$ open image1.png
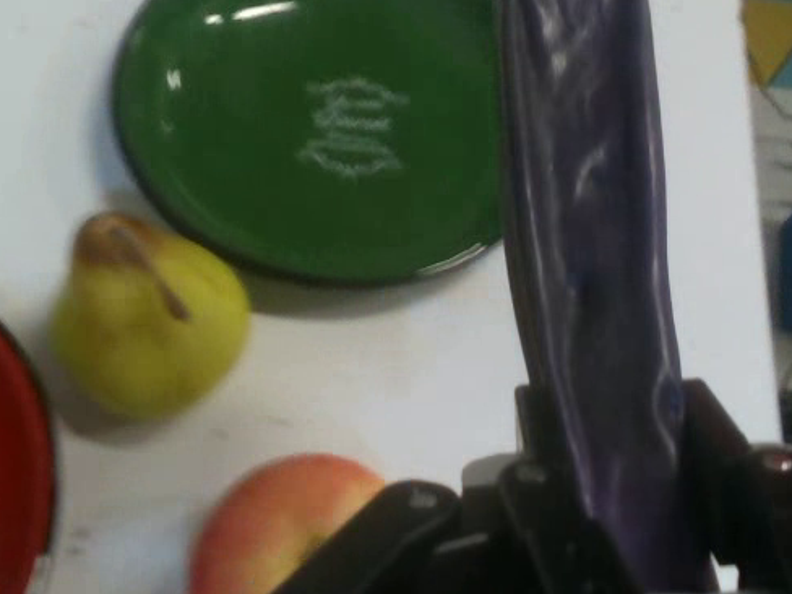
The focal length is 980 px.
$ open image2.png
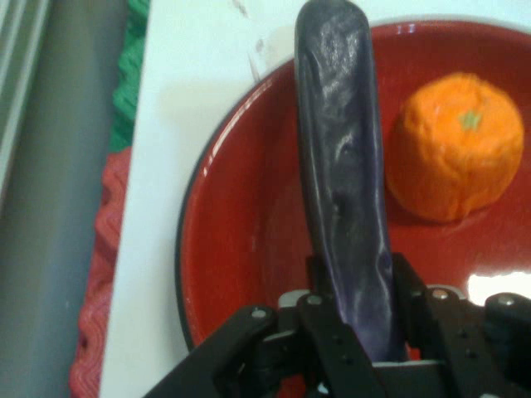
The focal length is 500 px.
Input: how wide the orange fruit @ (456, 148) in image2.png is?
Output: ~6.2 centimeters
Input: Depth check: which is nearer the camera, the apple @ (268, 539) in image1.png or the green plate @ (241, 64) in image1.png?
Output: The apple
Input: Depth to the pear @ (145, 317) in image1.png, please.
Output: ~36.7 centimeters
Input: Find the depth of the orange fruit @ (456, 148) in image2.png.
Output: ~21.8 centimeters
